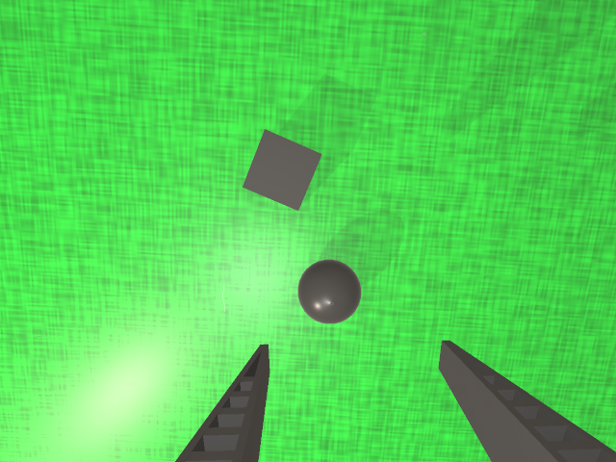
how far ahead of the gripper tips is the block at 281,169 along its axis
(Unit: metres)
Approx. 0.064 m.
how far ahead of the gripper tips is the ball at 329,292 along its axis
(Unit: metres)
Approx. 0.052 m.
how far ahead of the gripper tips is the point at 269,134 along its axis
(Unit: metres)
Approx. 0.066 m.
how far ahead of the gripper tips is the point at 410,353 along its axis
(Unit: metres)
Approx. 0.083 m.
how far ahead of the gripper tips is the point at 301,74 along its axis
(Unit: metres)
Approx. 0.104 m.
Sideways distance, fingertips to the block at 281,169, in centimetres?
3.1 cm left, roughly.
